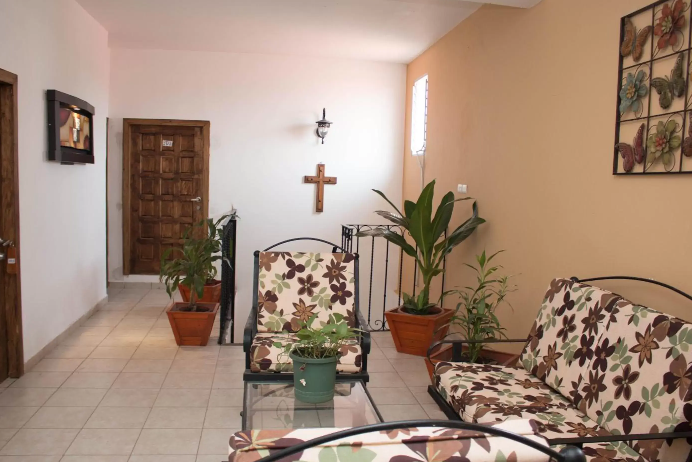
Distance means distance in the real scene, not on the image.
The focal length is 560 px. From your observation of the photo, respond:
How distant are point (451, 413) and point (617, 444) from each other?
833mm

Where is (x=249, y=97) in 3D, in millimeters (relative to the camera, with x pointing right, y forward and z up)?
(-1196, 6996, 1655)

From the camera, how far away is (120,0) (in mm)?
4883

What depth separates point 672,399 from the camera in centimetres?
196

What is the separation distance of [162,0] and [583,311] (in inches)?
165

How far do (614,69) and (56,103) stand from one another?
3.87 meters

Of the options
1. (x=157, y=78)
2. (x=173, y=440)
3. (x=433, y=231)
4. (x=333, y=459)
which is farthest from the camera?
(x=157, y=78)

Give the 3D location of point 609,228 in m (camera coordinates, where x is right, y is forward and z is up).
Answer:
(1.38, 2.95, 0.02)

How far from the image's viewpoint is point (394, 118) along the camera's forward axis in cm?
728

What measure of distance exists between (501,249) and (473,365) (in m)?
1.49

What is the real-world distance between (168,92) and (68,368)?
3.93 metres

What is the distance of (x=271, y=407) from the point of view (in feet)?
8.10

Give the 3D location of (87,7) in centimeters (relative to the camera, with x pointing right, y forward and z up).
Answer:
(-238, 517, 205)

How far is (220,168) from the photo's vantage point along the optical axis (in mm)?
6994

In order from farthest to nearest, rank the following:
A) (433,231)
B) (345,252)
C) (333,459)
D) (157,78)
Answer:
1. (157,78)
2. (433,231)
3. (345,252)
4. (333,459)

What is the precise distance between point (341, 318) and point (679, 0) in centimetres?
214

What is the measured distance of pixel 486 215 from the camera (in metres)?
4.58

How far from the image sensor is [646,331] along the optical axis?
221cm

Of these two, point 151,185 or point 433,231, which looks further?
point 151,185

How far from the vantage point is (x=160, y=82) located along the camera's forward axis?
270 inches

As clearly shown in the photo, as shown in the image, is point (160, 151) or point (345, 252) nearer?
point (345, 252)

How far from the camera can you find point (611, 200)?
2.93 meters

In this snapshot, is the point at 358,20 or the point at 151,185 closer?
the point at 358,20
